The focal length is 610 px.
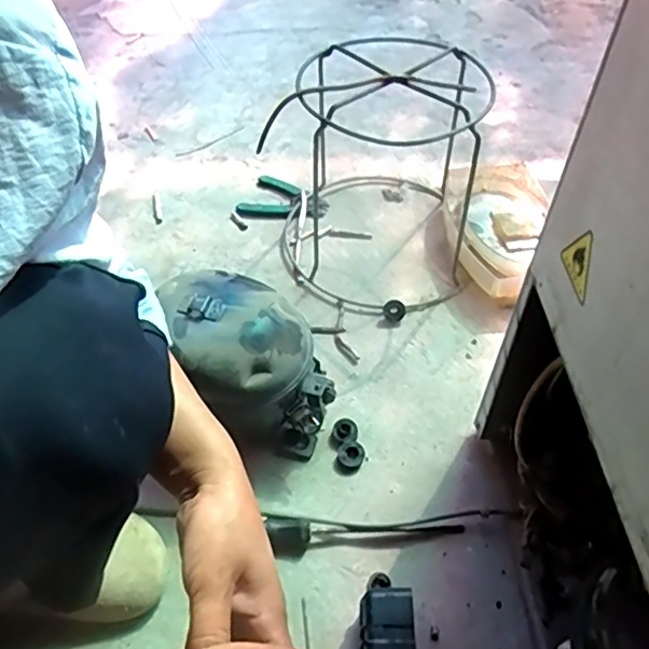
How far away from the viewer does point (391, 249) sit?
2.837ft

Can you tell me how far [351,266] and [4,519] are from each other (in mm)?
639

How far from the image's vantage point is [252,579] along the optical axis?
0.364 meters

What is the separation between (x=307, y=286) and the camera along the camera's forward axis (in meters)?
0.806

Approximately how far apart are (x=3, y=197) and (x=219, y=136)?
0.854 meters

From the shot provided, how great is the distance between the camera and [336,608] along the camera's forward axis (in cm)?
55.9

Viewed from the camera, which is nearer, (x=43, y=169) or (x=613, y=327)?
(x=43, y=169)

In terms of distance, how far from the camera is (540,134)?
3.414 feet

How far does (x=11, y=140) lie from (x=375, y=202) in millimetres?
731

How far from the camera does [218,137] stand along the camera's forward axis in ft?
3.421

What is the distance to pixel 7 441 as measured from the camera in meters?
0.235

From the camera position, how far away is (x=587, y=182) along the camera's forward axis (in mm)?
371

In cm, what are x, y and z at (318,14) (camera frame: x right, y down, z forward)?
(-1.3, -66.7, 130.6)

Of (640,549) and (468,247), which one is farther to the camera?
(468,247)

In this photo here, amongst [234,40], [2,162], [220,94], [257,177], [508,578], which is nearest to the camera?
[2,162]

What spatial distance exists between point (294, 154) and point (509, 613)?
0.738 m

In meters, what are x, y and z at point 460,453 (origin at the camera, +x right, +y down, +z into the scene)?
(0.149, 0.141, 0.663)

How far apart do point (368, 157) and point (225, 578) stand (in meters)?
0.769

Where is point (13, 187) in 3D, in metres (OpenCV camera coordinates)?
(-0.121, -0.054, 0.237)

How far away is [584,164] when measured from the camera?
1.234 feet

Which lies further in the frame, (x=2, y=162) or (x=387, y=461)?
(x=387, y=461)

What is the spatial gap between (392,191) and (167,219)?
0.344m

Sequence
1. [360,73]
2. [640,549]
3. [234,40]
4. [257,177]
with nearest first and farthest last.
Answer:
[640,549], [360,73], [257,177], [234,40]
